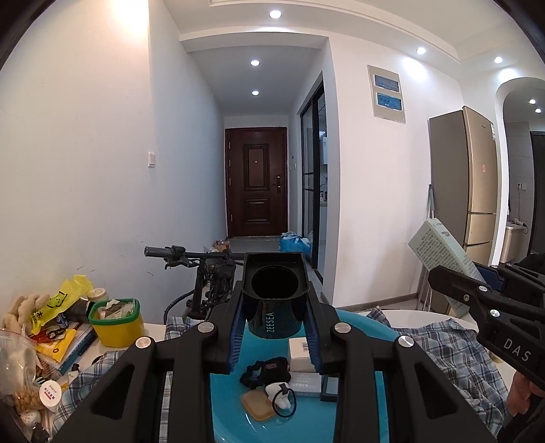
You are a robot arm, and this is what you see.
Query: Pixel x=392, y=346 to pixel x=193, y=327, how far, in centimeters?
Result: Somewhere around 7.9 cm.
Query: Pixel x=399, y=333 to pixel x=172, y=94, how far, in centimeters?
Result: Somewhere around 188.9 cm.
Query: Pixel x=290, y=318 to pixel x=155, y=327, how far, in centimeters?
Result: Somewhere around 53.7 cm.
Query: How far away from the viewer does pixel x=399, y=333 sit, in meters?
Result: Looks like 0.381 m.
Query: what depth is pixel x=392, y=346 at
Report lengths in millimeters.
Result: 61 mm or so.
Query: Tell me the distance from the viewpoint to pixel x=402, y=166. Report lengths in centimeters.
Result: The camera is 147.4 cm from pixel x=402, y=166.
